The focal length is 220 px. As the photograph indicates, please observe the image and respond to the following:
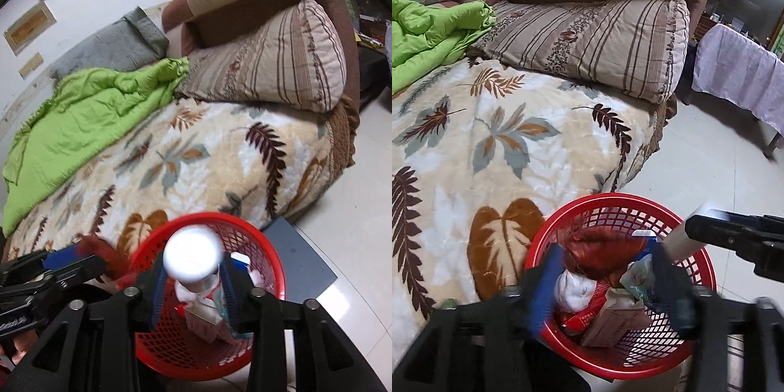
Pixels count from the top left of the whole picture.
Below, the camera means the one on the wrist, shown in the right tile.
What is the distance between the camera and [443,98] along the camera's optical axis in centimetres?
35.7

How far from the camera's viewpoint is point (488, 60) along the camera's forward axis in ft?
1.522

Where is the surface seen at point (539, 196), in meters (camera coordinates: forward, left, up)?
(0.265, 0.058, -0.001)

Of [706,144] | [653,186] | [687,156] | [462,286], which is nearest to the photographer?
[462,286]

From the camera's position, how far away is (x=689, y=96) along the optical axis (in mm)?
1517

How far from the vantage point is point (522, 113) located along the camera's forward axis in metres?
0.353

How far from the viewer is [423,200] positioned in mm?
214

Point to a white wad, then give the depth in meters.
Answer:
(574, 290), 0.260 meters

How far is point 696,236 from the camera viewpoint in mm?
145

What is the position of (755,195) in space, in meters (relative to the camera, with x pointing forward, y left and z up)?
(1.051, -0.989, -0.001)

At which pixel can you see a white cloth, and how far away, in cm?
(753, 84), 116.4 cm

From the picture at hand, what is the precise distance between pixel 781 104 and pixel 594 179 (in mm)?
1775

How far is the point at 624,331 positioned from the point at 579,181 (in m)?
0.217

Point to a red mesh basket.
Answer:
[695,268]

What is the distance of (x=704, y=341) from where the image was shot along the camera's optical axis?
4.8 centimetres

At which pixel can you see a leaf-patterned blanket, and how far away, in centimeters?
[482, 152], 27.5 centimeters

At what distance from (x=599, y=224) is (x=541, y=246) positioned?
0.095 metres

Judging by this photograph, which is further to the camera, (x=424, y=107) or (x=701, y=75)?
(x=701, y=75)

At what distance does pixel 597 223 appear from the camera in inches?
11.14

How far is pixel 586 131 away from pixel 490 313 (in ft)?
1.058

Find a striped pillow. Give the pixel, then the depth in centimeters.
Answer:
(597,48), 41.6 centimeters

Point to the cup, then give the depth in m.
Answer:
(682, 244), 0.161 m
